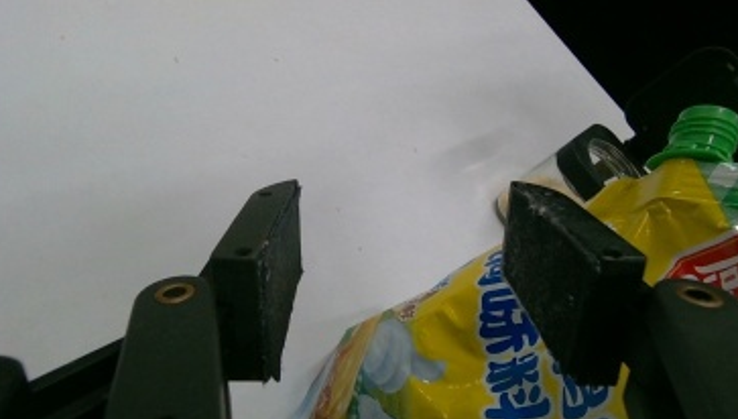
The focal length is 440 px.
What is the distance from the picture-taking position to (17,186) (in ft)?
0.66

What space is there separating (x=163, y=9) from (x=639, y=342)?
33.1cm

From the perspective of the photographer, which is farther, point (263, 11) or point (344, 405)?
point (263, 11)

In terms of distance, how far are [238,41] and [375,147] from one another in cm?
12.4

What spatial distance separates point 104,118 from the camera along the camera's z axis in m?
0.24

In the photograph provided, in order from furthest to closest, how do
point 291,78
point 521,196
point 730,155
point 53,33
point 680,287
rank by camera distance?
point 291,78 → point 53,33 → point 730,155 → point 521,196 → point 680,287

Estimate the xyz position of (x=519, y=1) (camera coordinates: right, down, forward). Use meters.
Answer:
(0.201, -0.279, 0.592)

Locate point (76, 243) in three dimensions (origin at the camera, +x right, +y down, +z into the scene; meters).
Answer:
(-0.136, 0.016, 0.200)

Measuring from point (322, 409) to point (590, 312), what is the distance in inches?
5.56

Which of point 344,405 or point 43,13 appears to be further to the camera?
point 43,13

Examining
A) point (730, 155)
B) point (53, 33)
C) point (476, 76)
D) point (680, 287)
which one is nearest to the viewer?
point (680, 287)

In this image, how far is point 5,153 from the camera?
204mm

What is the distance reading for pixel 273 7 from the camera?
0.35 meters

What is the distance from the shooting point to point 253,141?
0.28 m

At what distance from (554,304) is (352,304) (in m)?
0.18

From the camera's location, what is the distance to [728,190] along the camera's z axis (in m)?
0.12

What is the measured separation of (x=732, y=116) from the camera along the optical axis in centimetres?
12.9

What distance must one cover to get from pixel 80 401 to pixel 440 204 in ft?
0.94

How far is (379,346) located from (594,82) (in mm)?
547

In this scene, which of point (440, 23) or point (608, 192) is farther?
point (440, 23)

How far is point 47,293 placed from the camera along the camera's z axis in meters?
0.18

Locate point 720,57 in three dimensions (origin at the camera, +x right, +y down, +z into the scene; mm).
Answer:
(236, -102, 298)

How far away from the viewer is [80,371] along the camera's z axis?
0.06m
